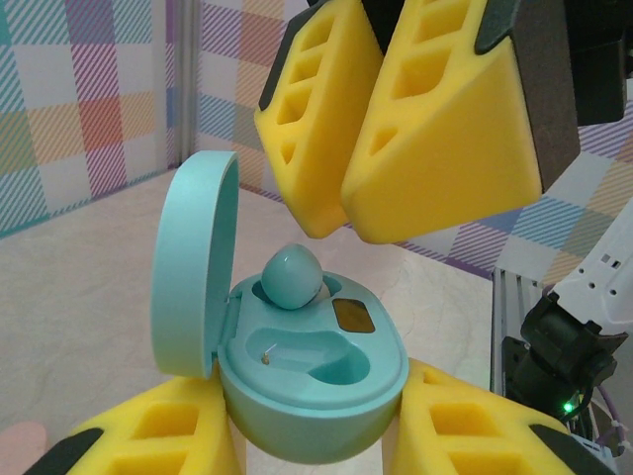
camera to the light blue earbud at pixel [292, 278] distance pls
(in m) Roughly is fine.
0.09 meters
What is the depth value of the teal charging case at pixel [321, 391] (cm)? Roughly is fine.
7 centimeters
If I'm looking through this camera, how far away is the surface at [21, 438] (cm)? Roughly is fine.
32 centimeters
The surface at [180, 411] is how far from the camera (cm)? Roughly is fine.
7 centimeters
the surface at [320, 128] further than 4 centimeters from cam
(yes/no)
Yes
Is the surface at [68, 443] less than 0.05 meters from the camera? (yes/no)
No
